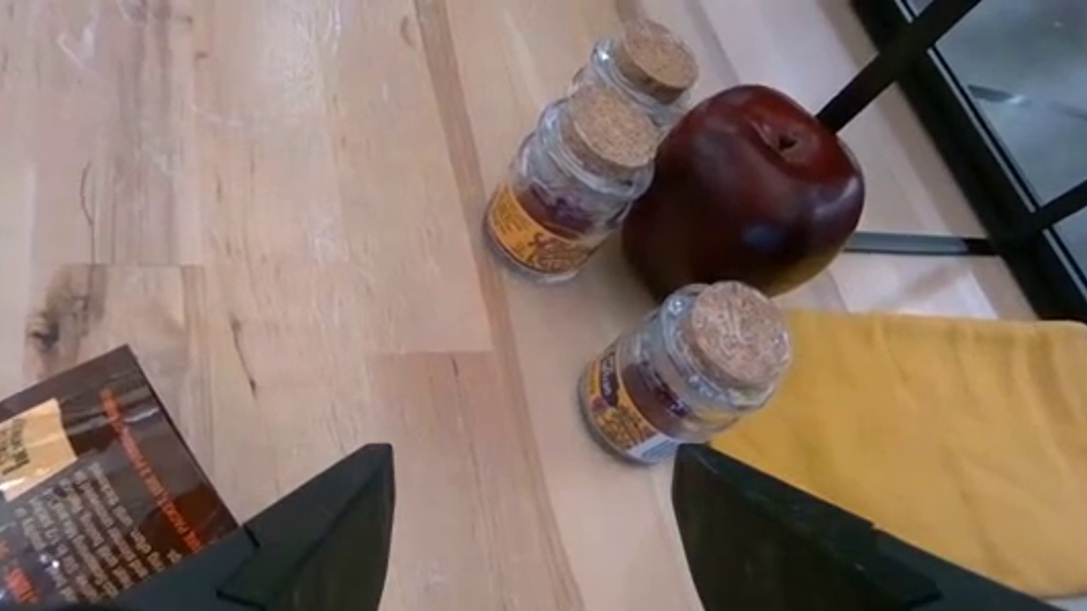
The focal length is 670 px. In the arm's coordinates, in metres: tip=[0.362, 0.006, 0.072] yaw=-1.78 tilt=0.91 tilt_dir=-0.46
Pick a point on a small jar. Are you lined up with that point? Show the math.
Small jar: pixel (689, 370)
Going straight down, the gripper lands at: (422, 576)
Gap right in the picture ~ 0.058 m
Gap up in the picture ~ 0.047 m
Picture right, in the arm's axes = (cos(yaw), sin(yaw)) = (cos(-1.78), sin(-1.78)) = (-0.208, -0.978)
Picture up, in the arm's axes = (-sin(yaw), cos(yaw)) = (0.978, -0.208)
Move = gap right * picture right + gap up * picture up = 0.058 * (-0.208, -0.978) + 0.047 * (0.978, -0.208) = (0.034, -0.067) m
New position = tip + move = (0.362, 0.006) + (0.034, -0.067) = (0.396, -0.061) m
Distance to move = sqrt(0.034**2 + (-0.067)**2) = 0.075 m
Lined up (within 0.02 m)? 0.075 >= 0.02, so no
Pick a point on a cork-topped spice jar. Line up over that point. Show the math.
Cork-topped spice jar: pixel (644, 60)
Going straight down, the gripper lands at: (422, 576)
Gap right in the picture ~ 0.052 m
Gap up in the picture ~ 0.154 m
Picture right, in the arm's axes = (cos(yaw), sin(yaw)) = (cos(-1.78), sin(-1.78)) = (-0.208, -0.978)
Picture up, in the arm's axes = (-sin(yaw), cos(yaw)) = (0.978, -0.208)
Move = gap right * picture right + gap up * picture up = 0.052 * (-0.208, -0.978) + 0.154 * (0.978, -0.208) = (0.140, -0.083) m
New position = tip + move = (0.362, 0.006) + (0.140, -0.083) = (0.502, -0.077) m
Distance to move = sqrt(0.140**2 + (-0.083)**2) = 0.163 m
Lined up before moving (within 0.02 m)? 0.163 >= 0.02, so no
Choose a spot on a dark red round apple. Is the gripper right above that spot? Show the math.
Dark red round apple: pixel (744, 215)
Going straight down, the gripper lands at: (422, 576)
Gap right in the picture ~ 0.080 m
Gap up in the picture ~ 0.099 m
Picture right, in the arm's axes = (cos(yaw), sin(yaw)) = (cos(-1.78), sin(-1.78)) = (-0.208, -0.978)
Picture up, in the arm's axes = (-sin(yaw), cos(yaw)) = (0.978, -0.208)
Move = gap right * picture right + gap up * picture up = 0.080 * (-0.208, -0.978) + 0.099 * (0.978, -0.208) = (0.080, -0.099) m
New position = tip + move = (0.362, 0.006) + (0.080, -0.099) = (0.442, -0.093) m
Distance to move = sqrt(0.080**2 + (-0.099)**2) = 0.127 m
Lined up (within 0.02 m)? 0.127 >= 0.02, so no
